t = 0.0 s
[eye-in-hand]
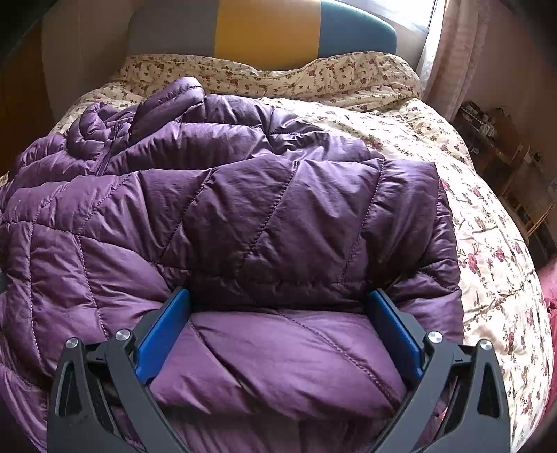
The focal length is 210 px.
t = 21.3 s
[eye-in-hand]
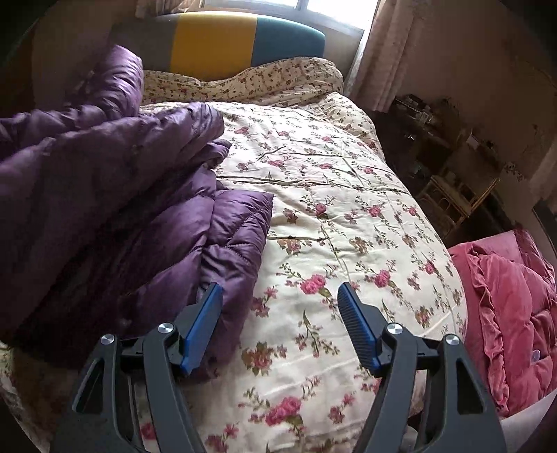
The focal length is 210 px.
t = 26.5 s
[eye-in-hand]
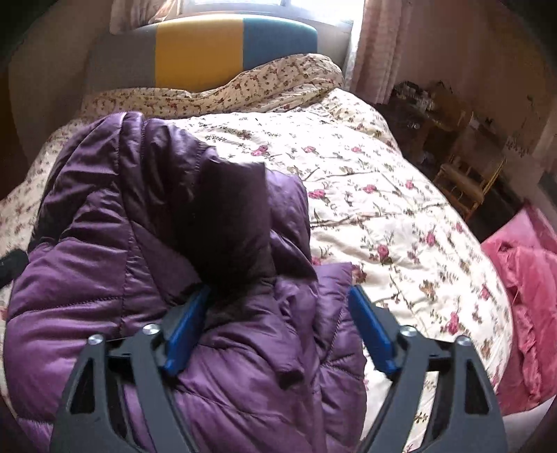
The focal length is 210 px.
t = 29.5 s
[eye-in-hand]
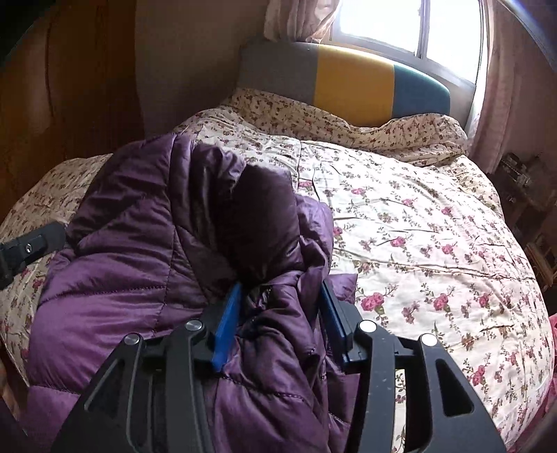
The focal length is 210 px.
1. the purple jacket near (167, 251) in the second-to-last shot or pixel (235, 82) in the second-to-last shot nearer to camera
purple jacket near (167, 251) in the second-to-last shot
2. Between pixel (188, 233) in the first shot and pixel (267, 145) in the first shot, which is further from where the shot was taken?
pixel (267, 145) in the first shot
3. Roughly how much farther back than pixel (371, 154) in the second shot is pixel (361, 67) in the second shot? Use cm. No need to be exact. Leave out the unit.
47
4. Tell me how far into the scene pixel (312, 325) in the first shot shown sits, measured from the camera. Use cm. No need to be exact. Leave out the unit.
9
